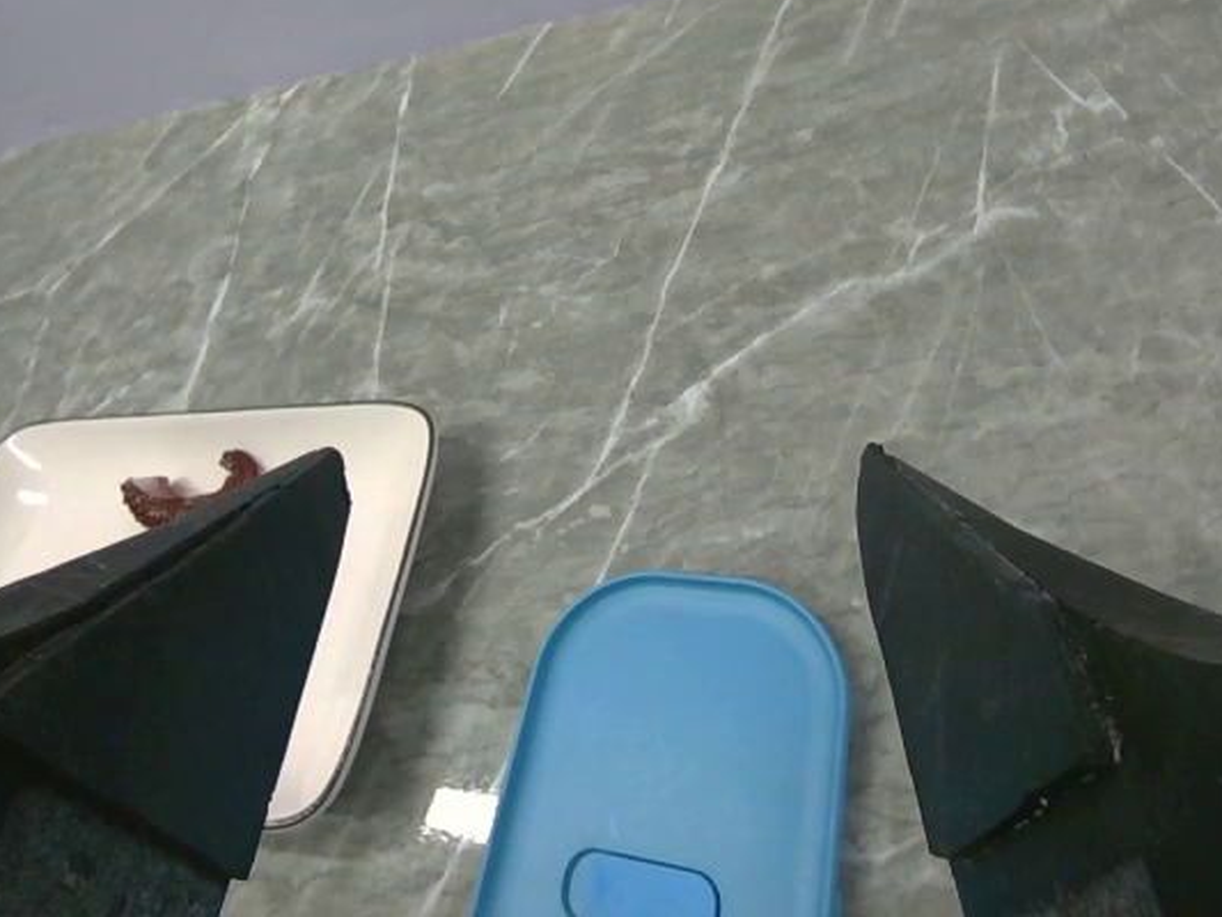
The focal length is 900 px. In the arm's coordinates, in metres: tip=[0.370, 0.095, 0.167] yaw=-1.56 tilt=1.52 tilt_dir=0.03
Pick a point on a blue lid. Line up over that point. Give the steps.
Blue lid: at (672, 789)
Where the gripper would land: (787, 716)
Offset right in the picture ≈ -0.036 m
Offset up in the picture ≈ -0.018 m
Picture right, in the arm's axes = (cos(yaw), sin(yaw)) = (cos(-1.56), sin(-1.56)) = (0.011, -1.000)
Picture up, in the arm's axes = (-sin(yaw), cos(yaw)) = (1.000, 0.011)
Move = offset right × picture right + offset up × picture up = -0.036 × (0.011, -1.000) + (-0.018) × (1.000, 0.011) = (-0.018, 0.036) m
New position = tip + move = (0.370, 0.095) + (-0.018, 0.036) = (0.352, 0.131) m
Length of the move = √((-0.018)² + 0.036²) = 0.040 m
Lined up before moving (within 0.02 m)? 0.040 ≥ 0.02, so no
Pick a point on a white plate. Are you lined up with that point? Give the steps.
White plate: at (42, 505)
Where the gripper would land: (787, 716)
Offset right in the picture ≈ -0.336 m
Offset up in the picture ≈ 0.120 m
Picture right, in the arm's axes = (cos(yaw), sin(yaw)) = (cos(-1.56), sin(-1.56)) = (0.011, -1.000)
Picture up, in the arm's axes = (-sin(yaw), cos(yaw)) = (1.000, 0.011)
Move = offset right × picture right + offset up × picture up = -0.336 × (0.011, -1.000) + 0.120 × (1.000, 0.011) = (0.116, 0.337) m
New position = tip + move = (0.370, 0.095) + (0.116, 0.337) = (0.486, 0.432) m
Length of the move = √(0.116² + 0.337²) = 0.356 m
Lined up (within 0.02 m)? 0.356 ≥ 0.02, so no
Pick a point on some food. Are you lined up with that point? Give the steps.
Food: at (154, 498)
Where the gripper would land: (787, 716)
Offset right in the picture ≈ -0.252 m
Offset up in the picture ≈ 0.103 m
Picture right, in the arm's axes = (cos(yaw), sin(yaw)) = (cos(-1.56), sin(-1.56)) = (0.011, -1.000)
Picture up, in the arm's axes = (-sin(yaw), cos(yaw)) = (1.000, 0.011)
Move = offset right × picture right + offset up × picture up = -0.252 × (0.011, -1.000) + 0.103 × (1.000, 0.011) = (0.100, 0.253) m
New position = tip + move = (0.370, 0.095) + (0.100, 0.253) = (0.470, 0.348) m
Length of the move = √(0.100² + 0.253²) = 0.272 m
Lined up (within 0.02 m)? 0.272 ≥ 0.02, so no
